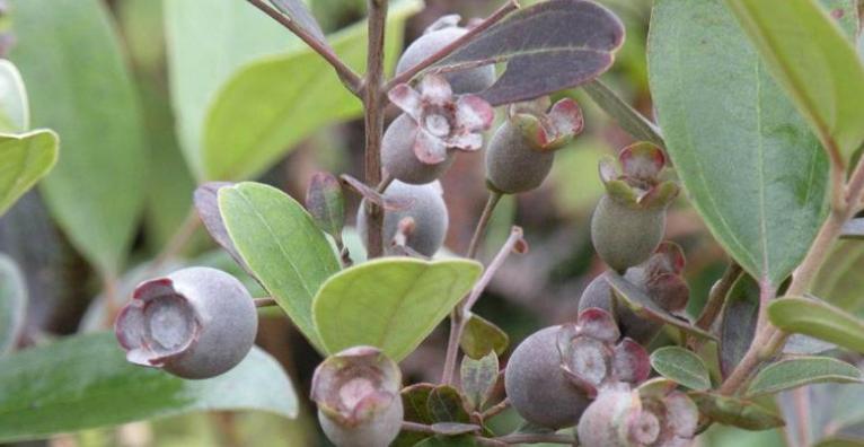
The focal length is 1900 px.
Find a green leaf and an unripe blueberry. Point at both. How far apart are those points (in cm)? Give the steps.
Green leaf: at (280, 248), depth ≈ 19.7 cm
Unripe blueberry: at (188, 323), depth ≈ 19.1 cm
Offset in the image plane ≈ 1.1 cm
Depth offset = 19.7 − 19.1 = 0.6 cm
Straight-line distance = √(offset in the image plane² + depth offset²) = √(1.1² + 0.6²) = 1.3 cm
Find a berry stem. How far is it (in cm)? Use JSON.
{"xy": [483, 224], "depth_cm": 21.4}
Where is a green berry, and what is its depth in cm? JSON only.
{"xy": [543, 383], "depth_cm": 19.5}
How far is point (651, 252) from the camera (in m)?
0.204
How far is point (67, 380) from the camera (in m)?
0.278
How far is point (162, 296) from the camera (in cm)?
19.1
